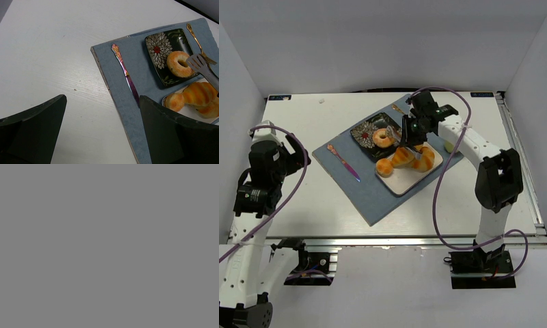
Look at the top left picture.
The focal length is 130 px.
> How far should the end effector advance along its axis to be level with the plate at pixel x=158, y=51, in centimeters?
Roughly 31.5 cm ahead of the tips.
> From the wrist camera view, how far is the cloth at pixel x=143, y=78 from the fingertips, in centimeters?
I estimate 33.5 cm.
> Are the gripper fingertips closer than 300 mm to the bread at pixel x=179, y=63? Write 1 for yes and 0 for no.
0
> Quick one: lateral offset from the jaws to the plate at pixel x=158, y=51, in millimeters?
I'd say 189 mm right.
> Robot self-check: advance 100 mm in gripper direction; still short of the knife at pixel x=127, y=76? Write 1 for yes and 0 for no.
1
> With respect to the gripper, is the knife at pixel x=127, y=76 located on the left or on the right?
Looks like right.
